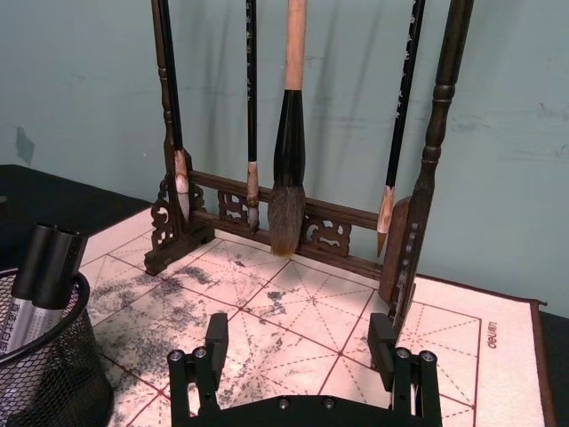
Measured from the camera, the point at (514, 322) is 12.5 inches away.
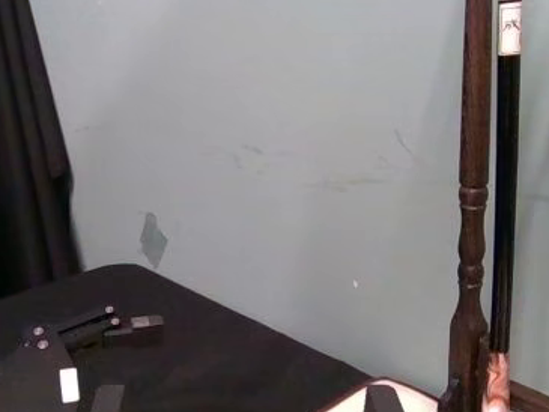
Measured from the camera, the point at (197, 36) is 23.4 inches away.
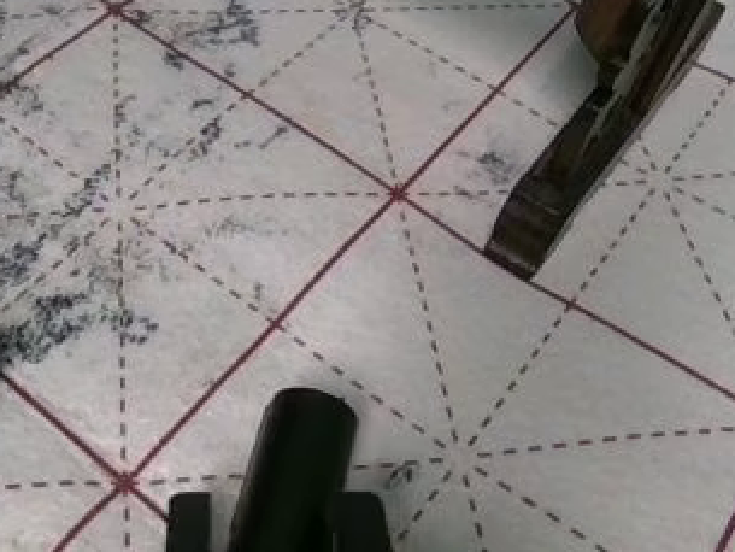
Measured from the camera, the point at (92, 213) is 9.1 inches away.
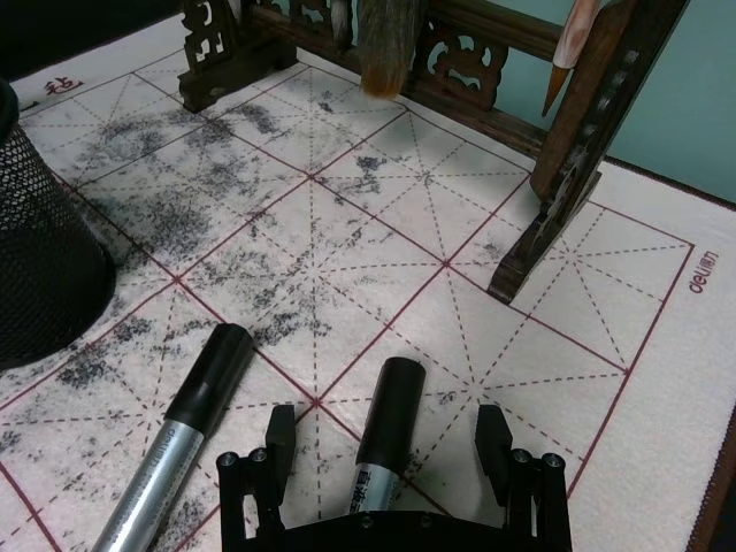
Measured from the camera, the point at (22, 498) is 6.8 inches away.
